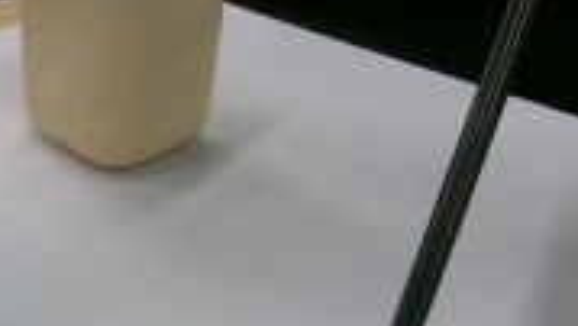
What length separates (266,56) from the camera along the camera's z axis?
0.543m

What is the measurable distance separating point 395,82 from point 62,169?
27.6 centimetres

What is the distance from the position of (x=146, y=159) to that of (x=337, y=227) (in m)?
0.104

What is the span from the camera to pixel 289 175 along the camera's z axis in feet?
1.276

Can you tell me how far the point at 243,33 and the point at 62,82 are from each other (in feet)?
0.842

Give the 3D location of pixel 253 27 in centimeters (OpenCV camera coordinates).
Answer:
(-3.1, -11.2, 59.7)

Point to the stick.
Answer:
[482, 114]

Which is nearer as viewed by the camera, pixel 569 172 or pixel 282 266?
pixel 282 266

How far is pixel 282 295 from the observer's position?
0.979ft

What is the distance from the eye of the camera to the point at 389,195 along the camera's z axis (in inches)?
15.37

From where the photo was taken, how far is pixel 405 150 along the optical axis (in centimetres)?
44.4

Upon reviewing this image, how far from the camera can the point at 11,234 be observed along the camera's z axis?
0.299m

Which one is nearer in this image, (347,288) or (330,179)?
(347,288)

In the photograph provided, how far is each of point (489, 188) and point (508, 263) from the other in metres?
0.073

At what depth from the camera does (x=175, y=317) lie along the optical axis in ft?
0.896

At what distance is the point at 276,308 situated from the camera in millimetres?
289

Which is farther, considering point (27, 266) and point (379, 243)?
point (379, 243)

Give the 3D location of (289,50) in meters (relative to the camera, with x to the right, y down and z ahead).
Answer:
(-0.002, -0.088, 0.565)
